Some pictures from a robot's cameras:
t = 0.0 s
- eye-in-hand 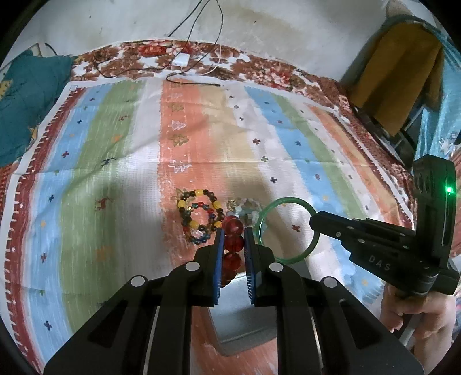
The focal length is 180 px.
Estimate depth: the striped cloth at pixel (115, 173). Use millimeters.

263 mm.

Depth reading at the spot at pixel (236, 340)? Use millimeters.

180 mm.

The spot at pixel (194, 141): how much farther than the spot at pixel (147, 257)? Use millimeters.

153 mm.

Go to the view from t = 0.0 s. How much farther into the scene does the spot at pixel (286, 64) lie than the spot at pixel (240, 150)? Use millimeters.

464 mm.

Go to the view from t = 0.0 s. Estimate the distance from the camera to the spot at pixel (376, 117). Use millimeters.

799 mm.

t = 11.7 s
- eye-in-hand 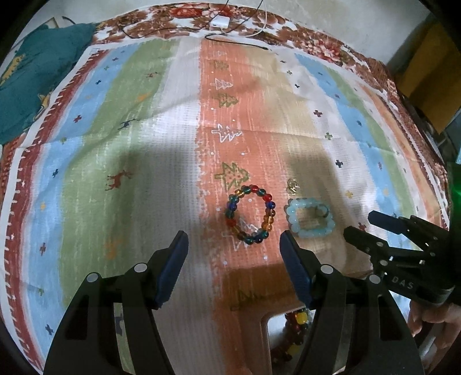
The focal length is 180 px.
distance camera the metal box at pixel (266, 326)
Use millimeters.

96 mm.

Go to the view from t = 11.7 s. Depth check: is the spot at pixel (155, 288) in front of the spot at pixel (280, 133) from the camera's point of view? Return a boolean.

True

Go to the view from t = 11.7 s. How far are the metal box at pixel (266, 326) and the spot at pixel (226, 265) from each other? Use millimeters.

80 mm.

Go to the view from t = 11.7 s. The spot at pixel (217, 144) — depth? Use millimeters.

227 mm.

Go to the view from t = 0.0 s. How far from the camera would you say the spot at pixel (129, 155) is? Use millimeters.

283 mm.

